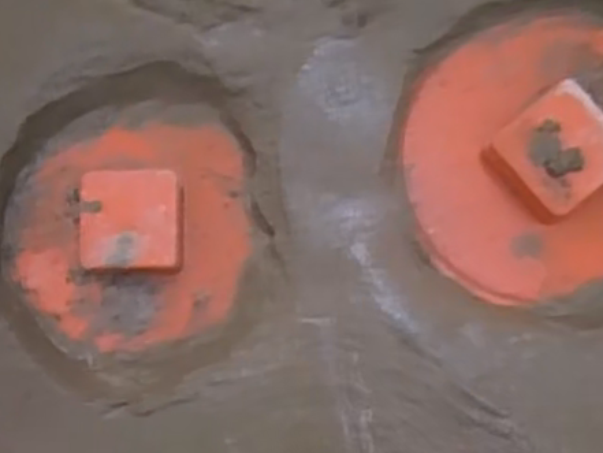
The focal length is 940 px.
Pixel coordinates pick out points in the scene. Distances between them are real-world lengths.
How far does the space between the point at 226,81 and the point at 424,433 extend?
22.7 centimetres

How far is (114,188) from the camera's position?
536mm

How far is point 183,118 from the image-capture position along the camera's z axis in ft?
1.850

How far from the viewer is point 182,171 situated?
56.0 centimetres

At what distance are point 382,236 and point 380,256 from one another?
0.012 metres

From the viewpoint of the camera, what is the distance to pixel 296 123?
1.790ft

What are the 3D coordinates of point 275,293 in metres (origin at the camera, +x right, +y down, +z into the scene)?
(-0.016, 0.038, 0.536)

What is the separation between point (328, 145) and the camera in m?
0.545

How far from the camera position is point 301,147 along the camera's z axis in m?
0.545

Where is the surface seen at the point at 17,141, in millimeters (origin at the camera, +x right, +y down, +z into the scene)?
(-170, -51, 548)

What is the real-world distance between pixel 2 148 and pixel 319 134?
0.613 ft

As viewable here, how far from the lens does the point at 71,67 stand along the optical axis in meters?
0.554

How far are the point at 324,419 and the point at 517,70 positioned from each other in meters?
0.227

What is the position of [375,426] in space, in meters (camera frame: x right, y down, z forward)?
(0.039, 0.108, 0.510)

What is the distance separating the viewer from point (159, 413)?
517 mm

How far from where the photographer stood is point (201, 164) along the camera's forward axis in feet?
1.836

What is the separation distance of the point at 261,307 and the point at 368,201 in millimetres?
85

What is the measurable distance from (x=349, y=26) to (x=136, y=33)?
0.405ft
